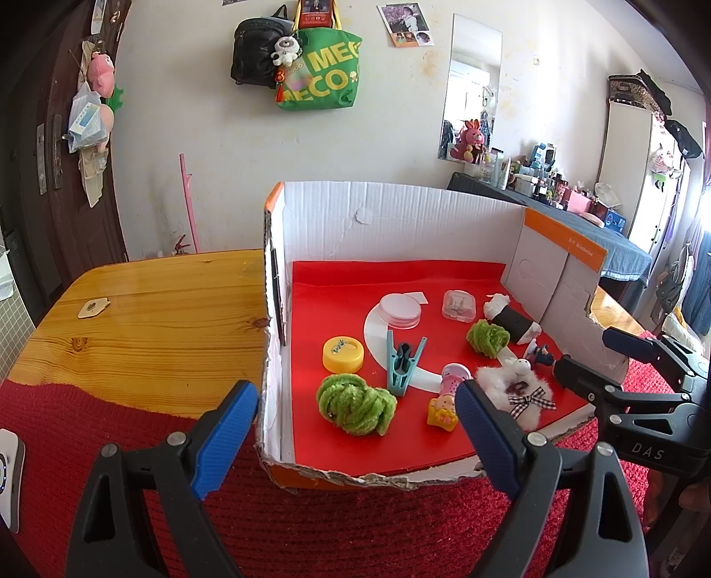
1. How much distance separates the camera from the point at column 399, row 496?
12.2 centimetres
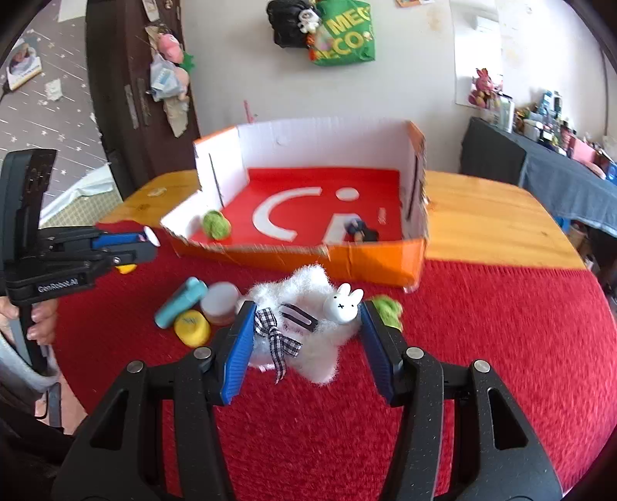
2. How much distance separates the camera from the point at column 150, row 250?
17.3 centimetres
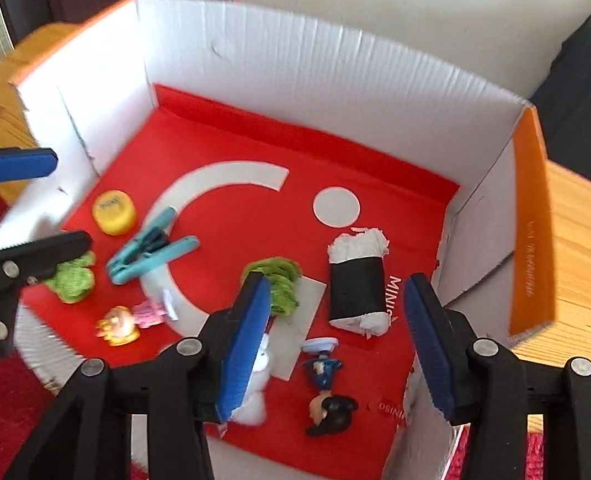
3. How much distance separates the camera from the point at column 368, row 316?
17.7 centimetres
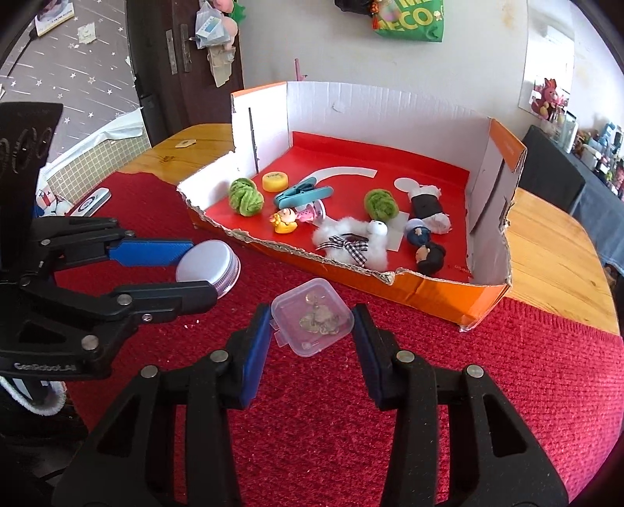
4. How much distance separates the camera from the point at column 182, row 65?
71.5 centimetres
